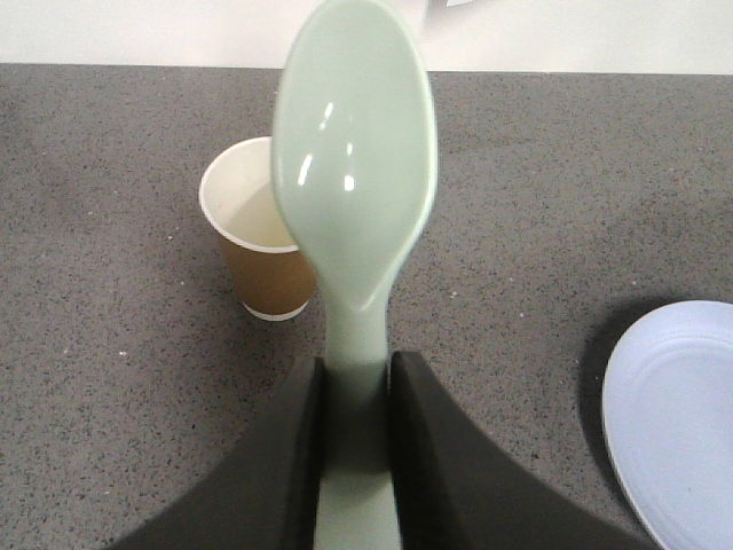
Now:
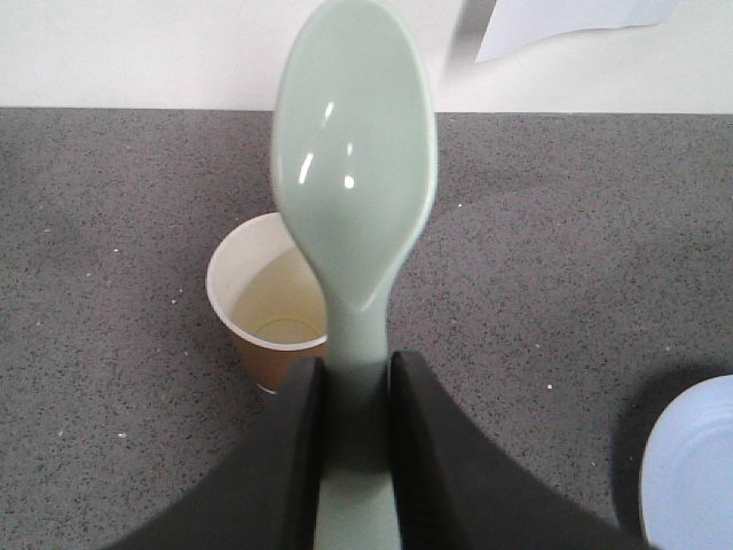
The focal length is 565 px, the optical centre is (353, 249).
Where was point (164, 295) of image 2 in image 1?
[161, 231]
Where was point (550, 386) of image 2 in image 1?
[522, 314]
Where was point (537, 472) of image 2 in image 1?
[508, 388]
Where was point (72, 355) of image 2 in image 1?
[76, 284]
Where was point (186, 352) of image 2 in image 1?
[182, 282]
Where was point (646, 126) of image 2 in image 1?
[620, 85]
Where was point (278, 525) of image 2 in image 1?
on the gripper
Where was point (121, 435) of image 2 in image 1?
[122, 354]
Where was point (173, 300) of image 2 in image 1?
[170, 236]
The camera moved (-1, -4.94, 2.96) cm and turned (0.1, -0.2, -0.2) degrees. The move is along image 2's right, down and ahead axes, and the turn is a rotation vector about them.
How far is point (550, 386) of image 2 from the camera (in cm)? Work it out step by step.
Same point in image 1: (522, 314)
Lens distortion: small
Corrected for the turn = (522, 314) rotated by (-0.1, 0.2, 0.2) degrees = (524, 316)
Disparity in y = 316 − 386 = -70 px
Pixels from centre = 316 − 249 = 67 px
Depth = (focal length × move down − pixels from centre × move ahead) ÷ disparity = (565 × (-4.94) − 67 × 2.96) ÷ (-70) = (-2791.1 − 198.32) ÷ (-70) = -2989.42 ÷ (-70) = 42.7 cm
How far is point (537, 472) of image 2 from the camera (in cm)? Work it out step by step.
Same point in image 1: (508, 388)
Lens distortion: small
Corrected for the turn = (508, 388) rotated by (-0.1, 0.2, 0.2) degrees = (510, 390)
Disparity in y = 390 − 472 = -82 px
Pixels from centre = 390 − 249 = 141 px
Depth = (focal length × move down − pixels from centre × move ahead) ÷ disparity = (565 × (-4.94) − 141 × 2.96) ÷ (-82) = (-2791.1 − 417.36) ÷ (-82) = -3208.46 ÷ (-82) = 39.1 cm
